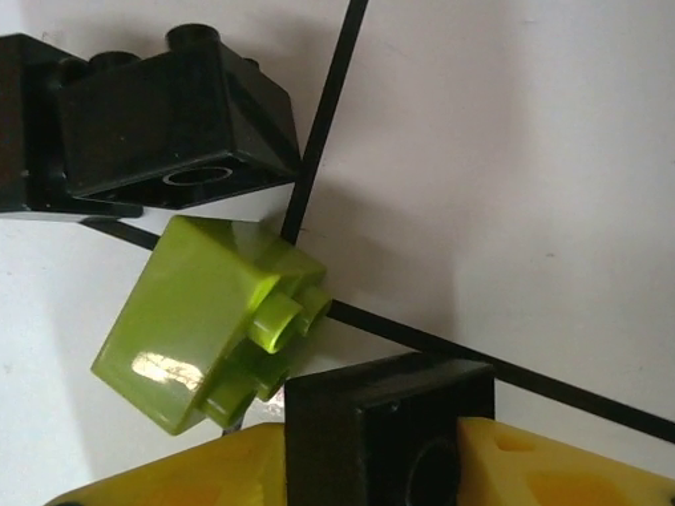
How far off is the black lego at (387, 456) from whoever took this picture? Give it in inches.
approx. 2.9 in
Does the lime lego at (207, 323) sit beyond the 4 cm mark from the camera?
yes
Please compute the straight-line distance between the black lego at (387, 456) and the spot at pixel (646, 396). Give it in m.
approx. 0.054 m
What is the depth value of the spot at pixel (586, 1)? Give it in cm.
approx. 9.5 cm
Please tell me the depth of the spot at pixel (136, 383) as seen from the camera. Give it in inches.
approx. 3.4 in
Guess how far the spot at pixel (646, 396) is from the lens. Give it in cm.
approx. 9.3 cm
